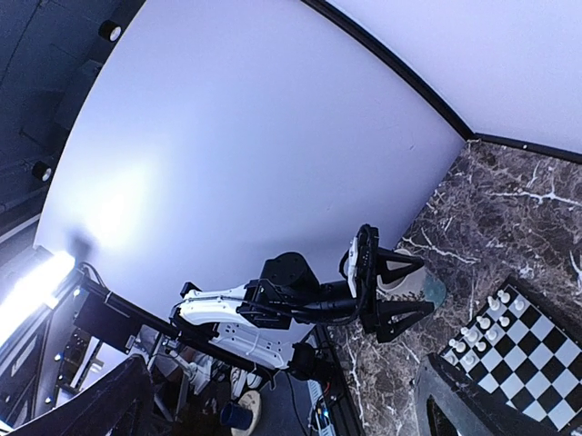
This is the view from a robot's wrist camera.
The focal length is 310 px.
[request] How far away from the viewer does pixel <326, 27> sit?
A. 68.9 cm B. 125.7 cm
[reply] A
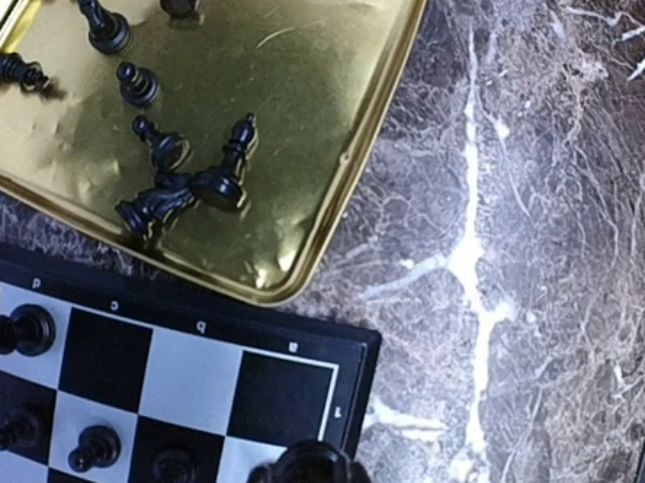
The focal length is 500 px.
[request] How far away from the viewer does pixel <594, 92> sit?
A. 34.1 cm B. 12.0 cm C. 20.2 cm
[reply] C
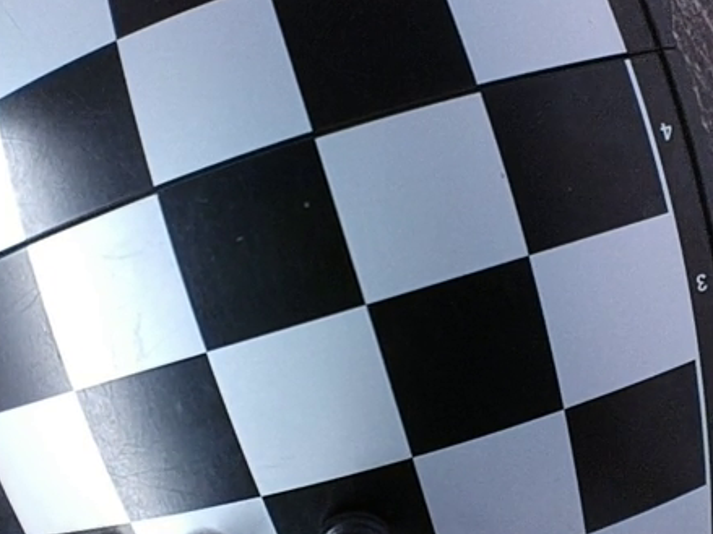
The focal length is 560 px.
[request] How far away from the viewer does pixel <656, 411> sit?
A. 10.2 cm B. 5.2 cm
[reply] A
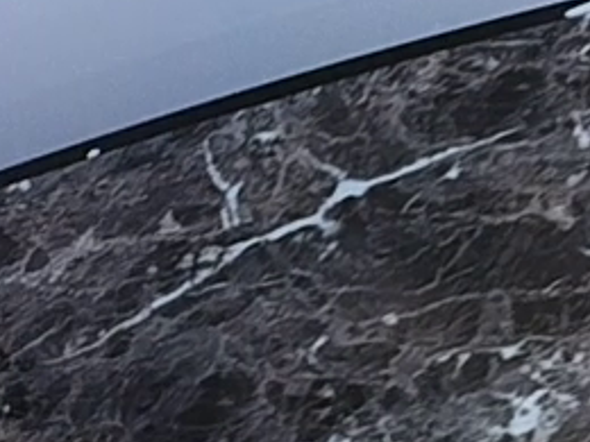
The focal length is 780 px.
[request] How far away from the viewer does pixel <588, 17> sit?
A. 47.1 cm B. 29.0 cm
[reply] A
